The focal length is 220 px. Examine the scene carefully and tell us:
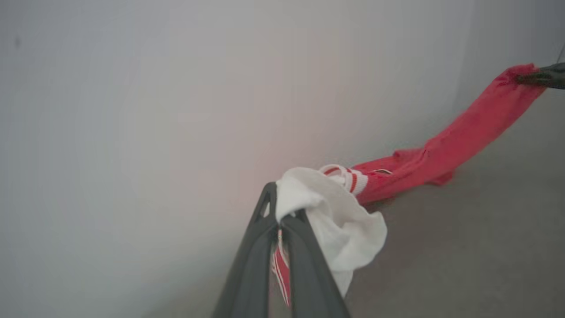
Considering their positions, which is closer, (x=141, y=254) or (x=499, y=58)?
(x=141, y=254)

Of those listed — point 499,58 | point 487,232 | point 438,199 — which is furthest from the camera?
point 499,58

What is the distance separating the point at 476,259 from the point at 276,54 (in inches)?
13.72

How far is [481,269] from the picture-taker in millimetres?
224

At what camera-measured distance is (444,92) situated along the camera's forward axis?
449 millimetres

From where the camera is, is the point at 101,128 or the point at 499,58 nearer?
the point at 101,128

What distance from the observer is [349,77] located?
35.3cm

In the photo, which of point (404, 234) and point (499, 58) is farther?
point (499, 58)

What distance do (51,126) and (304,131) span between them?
0.341 m

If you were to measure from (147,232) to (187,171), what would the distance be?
13.2 cm

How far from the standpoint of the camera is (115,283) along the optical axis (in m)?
0.377

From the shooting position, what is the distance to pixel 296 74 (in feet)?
1.050

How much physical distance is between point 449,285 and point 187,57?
1.329 ft

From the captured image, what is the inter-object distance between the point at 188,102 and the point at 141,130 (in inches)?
2.81

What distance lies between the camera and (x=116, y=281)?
37.5 cm

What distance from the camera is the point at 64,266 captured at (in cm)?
33.0

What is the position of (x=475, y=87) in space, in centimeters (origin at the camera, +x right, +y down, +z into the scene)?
(44.8, -15.0, 47.9)

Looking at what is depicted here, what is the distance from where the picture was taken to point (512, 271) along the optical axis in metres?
0.212

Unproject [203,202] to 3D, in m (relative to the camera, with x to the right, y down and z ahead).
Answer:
(-0.130, 0.084, 0.365)

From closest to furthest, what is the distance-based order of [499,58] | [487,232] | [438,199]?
[487,232] < [438,199] < [499,58]

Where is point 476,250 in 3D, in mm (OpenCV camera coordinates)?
(228, 114, 241)

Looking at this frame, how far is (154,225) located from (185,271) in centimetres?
13.7

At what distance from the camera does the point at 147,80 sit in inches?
10.52
